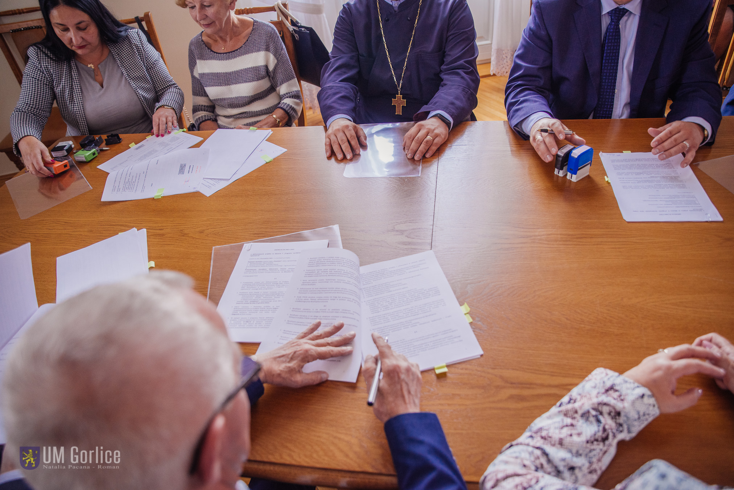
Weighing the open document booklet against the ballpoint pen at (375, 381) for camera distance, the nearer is the ballpoint pen.
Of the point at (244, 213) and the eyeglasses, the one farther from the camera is the point at (244, 213).
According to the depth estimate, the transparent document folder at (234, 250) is 103.7 cm from the camera.
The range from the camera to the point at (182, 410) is 44.1 cm.
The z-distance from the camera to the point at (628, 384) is 68.1 cm.
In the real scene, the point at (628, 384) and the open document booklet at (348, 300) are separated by 44.7 cm, point to point.
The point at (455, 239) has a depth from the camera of 97.8 cm.
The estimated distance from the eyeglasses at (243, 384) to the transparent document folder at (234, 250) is 58.4 cm.
